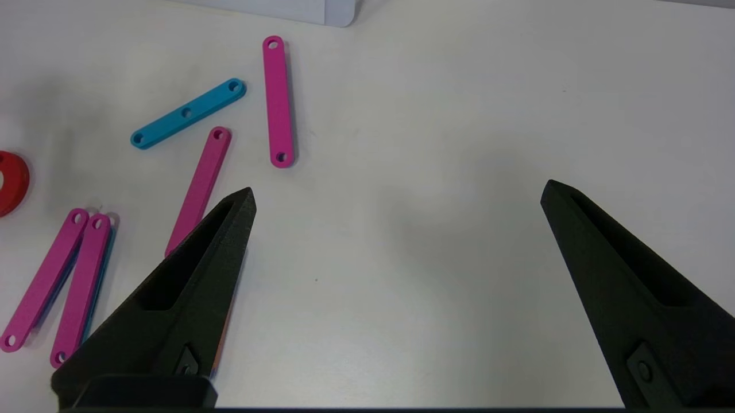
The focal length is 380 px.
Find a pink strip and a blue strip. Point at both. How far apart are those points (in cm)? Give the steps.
Pink strip: at (218, 141), depth: about 33.5 cm
Blue strip: at (228, 92), depth: about 34.4 cm
Gap in the image plane: about 4.7 cm
Depth gap = 34.4 - 33.5 = 0.9 cm
Distance = sqrt(gap in the image plane^2 + depth gap^2) = sqrt(4.7^2 + 0.9^2) = 4.8 cm
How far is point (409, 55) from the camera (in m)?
0.342
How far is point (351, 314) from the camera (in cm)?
29.7
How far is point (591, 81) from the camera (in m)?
0.319
